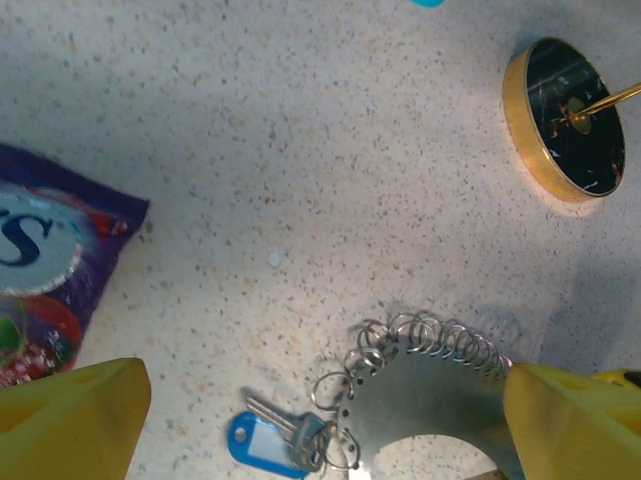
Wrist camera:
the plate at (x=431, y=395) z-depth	0.241 m
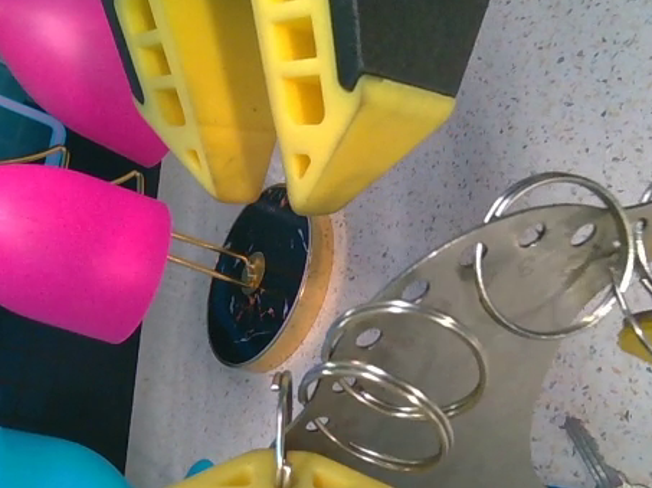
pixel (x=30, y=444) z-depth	0.363 m
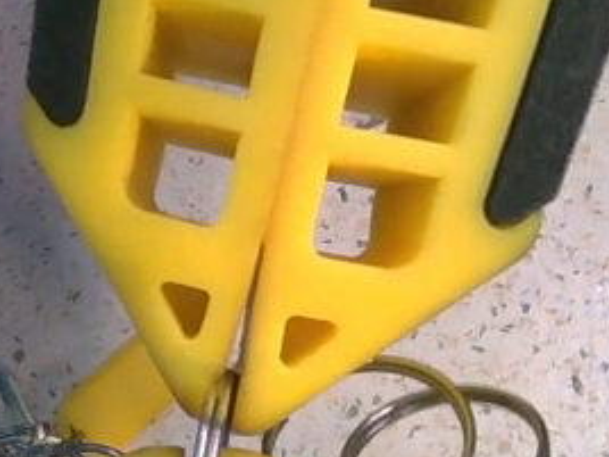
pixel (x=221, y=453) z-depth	0.088 m
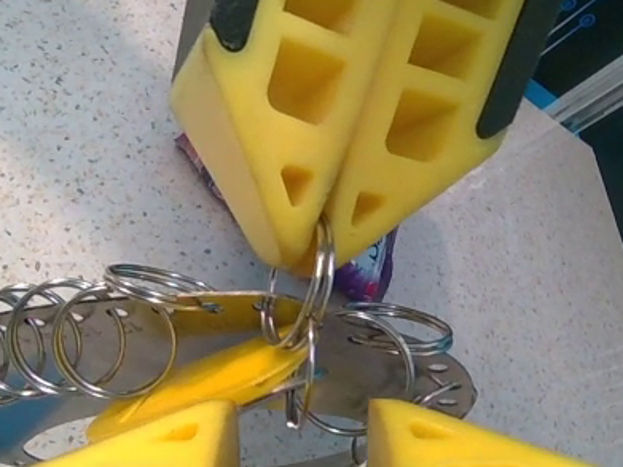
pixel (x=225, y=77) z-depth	0.085 m
